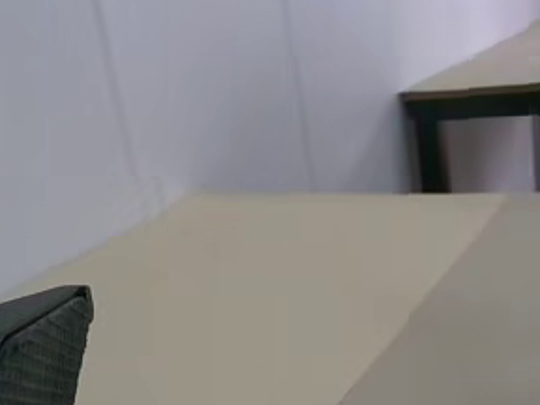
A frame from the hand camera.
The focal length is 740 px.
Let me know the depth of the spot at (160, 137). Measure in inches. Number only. 32.5
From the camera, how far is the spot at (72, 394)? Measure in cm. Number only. 9.5
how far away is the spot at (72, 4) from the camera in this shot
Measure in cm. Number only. 72.6
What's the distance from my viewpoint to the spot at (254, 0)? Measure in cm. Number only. 94.6
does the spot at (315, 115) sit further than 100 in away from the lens no
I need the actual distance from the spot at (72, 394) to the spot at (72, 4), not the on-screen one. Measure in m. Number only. 0.685
